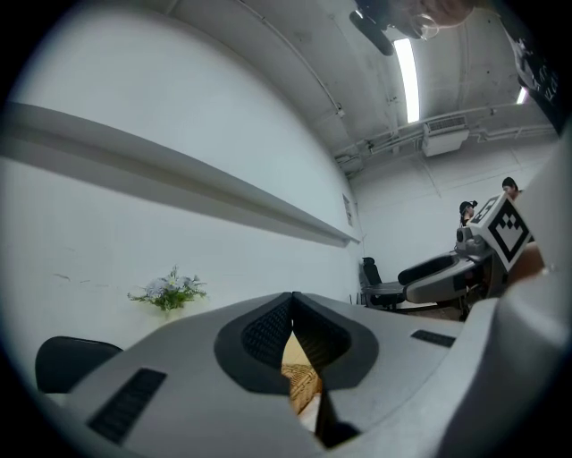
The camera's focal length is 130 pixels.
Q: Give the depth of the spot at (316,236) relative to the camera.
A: It's about 1.43 m away.
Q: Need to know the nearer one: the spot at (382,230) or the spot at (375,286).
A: Should be the spot at (375,286).
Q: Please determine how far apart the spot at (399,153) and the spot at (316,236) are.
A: roughly 3.01 m
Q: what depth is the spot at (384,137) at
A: Approximately 1.98 m.
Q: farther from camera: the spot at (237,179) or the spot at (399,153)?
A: The spot at (399,153).
